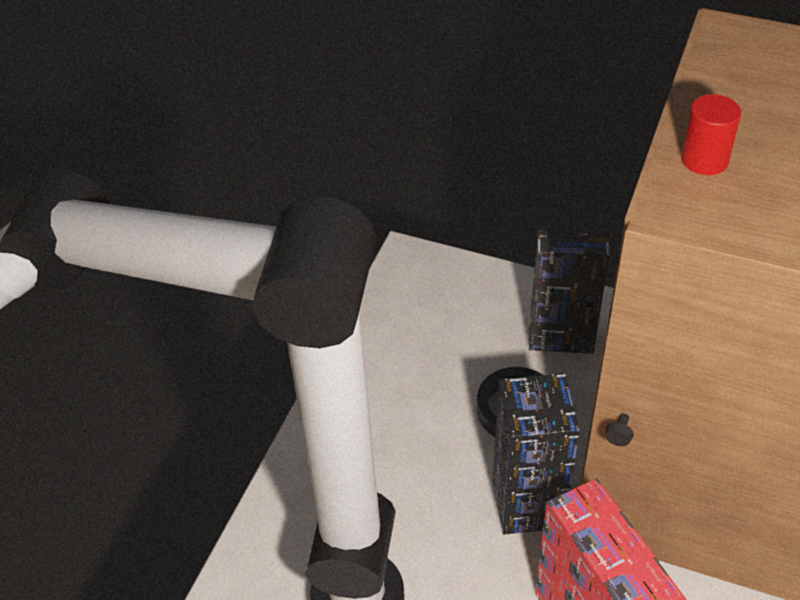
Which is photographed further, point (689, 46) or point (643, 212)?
point (689, 46)

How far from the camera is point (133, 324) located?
2510 millimetres

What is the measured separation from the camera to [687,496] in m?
1.153

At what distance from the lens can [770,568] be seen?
3.907ft

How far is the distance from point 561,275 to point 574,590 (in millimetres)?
402

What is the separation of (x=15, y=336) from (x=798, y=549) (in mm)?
1856

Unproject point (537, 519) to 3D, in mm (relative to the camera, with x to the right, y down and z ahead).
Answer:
(156, 249, 1270)

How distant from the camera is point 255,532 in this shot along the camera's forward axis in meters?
1.300

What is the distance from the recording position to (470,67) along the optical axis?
3.112 m

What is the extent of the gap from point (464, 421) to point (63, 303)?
1445mm

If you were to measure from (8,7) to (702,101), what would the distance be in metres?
2.912

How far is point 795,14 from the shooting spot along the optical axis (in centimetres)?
324.0

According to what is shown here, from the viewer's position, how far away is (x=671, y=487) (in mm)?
1152

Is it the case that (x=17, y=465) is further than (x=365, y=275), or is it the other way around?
(x=17, y=465)

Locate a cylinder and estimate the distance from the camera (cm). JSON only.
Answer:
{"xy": [710, 134], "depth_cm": 93.1}

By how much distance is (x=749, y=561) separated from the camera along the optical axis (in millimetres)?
1196

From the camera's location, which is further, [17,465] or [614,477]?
[17,465]

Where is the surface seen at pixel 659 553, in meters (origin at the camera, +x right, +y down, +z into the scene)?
(0.289, 0.282, 1.248)
